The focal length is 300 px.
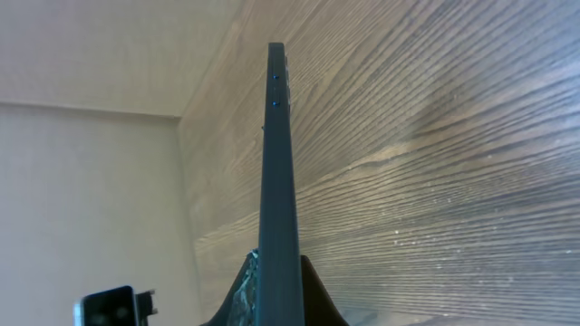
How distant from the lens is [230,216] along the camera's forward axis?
0.634 meters

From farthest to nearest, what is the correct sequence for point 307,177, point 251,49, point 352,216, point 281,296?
1. point 251,49
2. point 307,177
3. point 352,216
4. point 281,296

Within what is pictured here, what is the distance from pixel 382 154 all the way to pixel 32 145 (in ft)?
2.919

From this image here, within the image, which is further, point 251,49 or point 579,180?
point 251,49

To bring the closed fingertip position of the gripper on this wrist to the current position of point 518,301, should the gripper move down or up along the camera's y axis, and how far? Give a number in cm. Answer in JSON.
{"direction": "down", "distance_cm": 6.7}

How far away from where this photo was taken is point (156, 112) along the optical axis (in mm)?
864

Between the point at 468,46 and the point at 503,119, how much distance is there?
66 mm

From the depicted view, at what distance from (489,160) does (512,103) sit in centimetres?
4.4

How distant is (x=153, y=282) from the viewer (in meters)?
0.796

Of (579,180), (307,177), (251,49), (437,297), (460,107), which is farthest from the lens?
(251,49)

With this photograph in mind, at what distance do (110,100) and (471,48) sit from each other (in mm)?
811

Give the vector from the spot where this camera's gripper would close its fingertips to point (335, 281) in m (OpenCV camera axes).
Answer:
(0.061, 0.116, 0.277)

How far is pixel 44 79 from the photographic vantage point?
2.129 ft

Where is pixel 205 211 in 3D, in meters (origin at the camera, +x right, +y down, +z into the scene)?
(-0.215, 0.130, 0.768)

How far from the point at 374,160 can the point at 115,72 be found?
63.6 centimetres

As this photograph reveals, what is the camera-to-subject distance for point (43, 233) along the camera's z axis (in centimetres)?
71.4

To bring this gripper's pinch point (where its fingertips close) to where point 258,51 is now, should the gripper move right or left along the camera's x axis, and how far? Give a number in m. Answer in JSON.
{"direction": "left", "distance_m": 0.050}

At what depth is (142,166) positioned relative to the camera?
2.905ft

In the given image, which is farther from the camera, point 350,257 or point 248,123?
point 248,123

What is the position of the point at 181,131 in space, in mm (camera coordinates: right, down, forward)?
(-330, -94, 917)

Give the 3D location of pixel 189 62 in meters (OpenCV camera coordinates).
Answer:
(-0.228, -0.231, 0.683)

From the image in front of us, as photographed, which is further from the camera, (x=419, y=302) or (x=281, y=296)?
(x=419, y=302)

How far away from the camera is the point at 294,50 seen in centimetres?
42.4

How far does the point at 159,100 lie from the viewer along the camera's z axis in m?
0.807

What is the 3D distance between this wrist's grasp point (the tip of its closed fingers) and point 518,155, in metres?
0.206

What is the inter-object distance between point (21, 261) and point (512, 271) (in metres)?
0.923

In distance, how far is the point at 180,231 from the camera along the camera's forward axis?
87.5cm
